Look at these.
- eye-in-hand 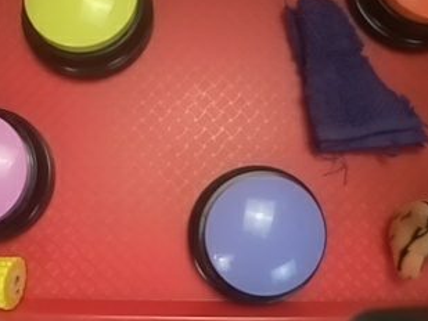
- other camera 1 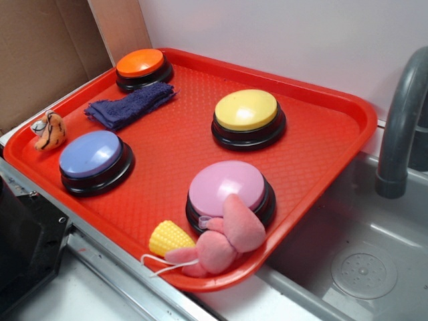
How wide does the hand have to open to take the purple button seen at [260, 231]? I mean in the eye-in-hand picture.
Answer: Roughly 0.08 meters.
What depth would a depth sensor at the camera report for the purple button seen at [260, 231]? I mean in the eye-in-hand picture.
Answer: The camera is 0.26 meters from the purple button seen at [260, 231].
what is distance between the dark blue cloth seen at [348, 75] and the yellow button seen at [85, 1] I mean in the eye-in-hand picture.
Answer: I get 0.17 meters.
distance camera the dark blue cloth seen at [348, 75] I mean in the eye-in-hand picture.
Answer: Depth: 0.28 meters.
